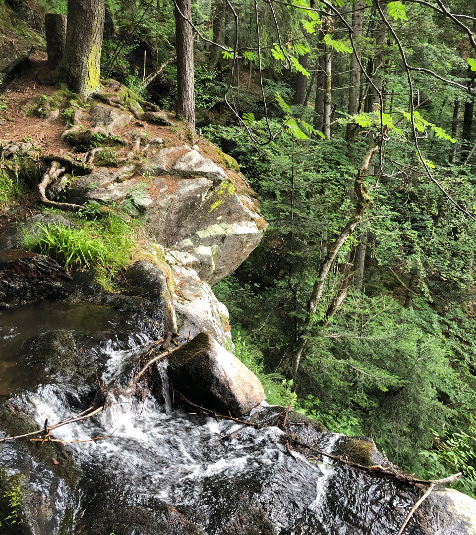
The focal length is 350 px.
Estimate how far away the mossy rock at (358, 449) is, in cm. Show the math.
Opposite edges: (337, 448), (379, 452)
Physical span ~ 38.2 cm
Span in the image = sqrt((379 - 337)**2 + (452 - 448)**2) = 42 px
Distance from the camera = focal length * physical span / span in the image = 350 * 38.2 / 42 = 318.3 cm
